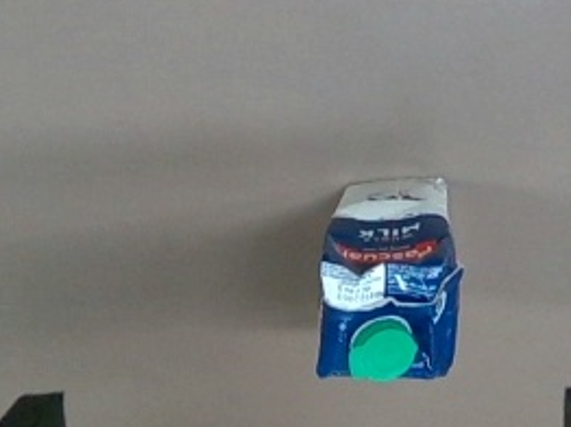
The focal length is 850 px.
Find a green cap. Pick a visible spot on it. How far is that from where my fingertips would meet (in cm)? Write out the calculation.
Where the fingertips would meet: at (315, 404), depth ≈ 16.4 cm
Green cap: at (382, 354), depth ≈ 41.8 cm
Ahead = object depth - fingertip depth = 41.8 - 16.4 = 25.4 cm
Right of the fingertips ≈ 1.6 cm
Down from the fingertips ≈ 6.8 cm
Distance = √(ahead² + right² + down²) = √(25.4² + 1.6² + 6.8²) = 26.3 cm
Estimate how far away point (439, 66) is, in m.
0.60
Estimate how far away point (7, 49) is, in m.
0.61
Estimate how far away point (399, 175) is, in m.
0.61
